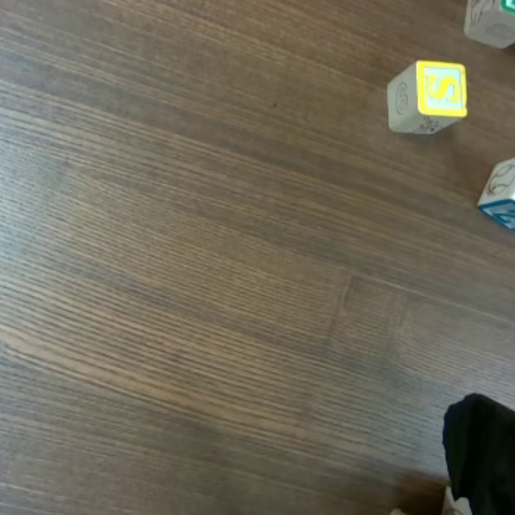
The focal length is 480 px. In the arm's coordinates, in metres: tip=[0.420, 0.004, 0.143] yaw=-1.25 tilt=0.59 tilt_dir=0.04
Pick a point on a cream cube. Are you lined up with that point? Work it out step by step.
Cream cube: at (427, 89)
Spot straight below the gripper: (171, 348)
Gap right in the picture: about 0.130 m
Gap up in the picture: about 0.138 m
Picture right, in the arm's axes = (cos(yaw), sin(yaw)) = (cos(-1.25), sin(-1.25)) = (0.315, -0.949)
Picture up, in the arm's axes = (-sin(yaw), cos(yaw)) = (0.949, 0.315)
Move = gap right * picture right + gap up * picture up = 0.130 * (0.315, -0.949) + 0.138 * (0.949, 0.315) = (0.172, -0.080) m
Target = tip + move = (0.420, 0.004) + (0.172, -0.080) = (0.592, -0.076) m
Distance to move = sqrt(0.172^2 + (-0.080)^2) = 0.190 m
Lined up (within 0.02 m)? 0.190 >= 0.02, so no
